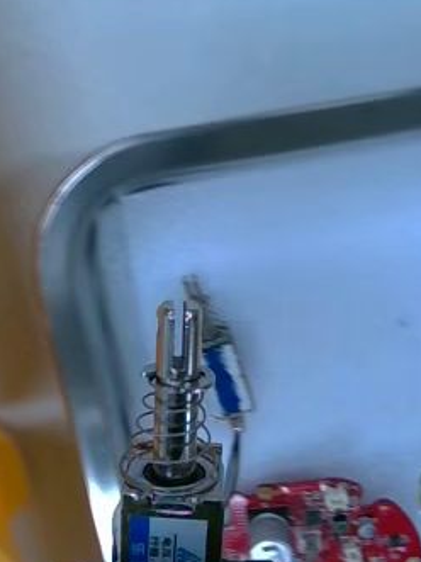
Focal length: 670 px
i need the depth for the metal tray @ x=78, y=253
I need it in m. 0.201
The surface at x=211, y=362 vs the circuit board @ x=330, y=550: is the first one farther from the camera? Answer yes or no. No.
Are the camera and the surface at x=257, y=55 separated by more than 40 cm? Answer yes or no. No.
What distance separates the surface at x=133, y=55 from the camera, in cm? 20.6
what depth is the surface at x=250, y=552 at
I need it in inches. 10.2
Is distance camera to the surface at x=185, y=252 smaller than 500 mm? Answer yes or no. Yes.
